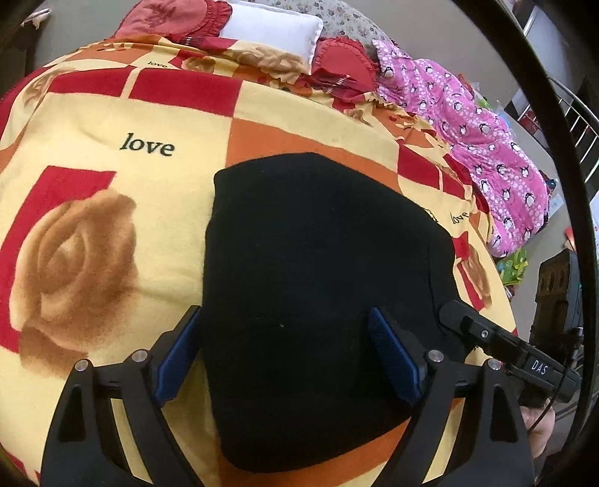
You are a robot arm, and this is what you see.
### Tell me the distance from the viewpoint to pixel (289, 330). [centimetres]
about 10.0 cm

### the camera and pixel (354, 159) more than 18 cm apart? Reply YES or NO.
YES

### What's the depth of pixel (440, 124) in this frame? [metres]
about 0.837 m

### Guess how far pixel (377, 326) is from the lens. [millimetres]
about 100 mm

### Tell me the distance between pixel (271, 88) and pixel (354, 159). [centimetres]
about 13.3 cm

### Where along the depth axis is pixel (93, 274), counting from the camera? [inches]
about 3.9 in

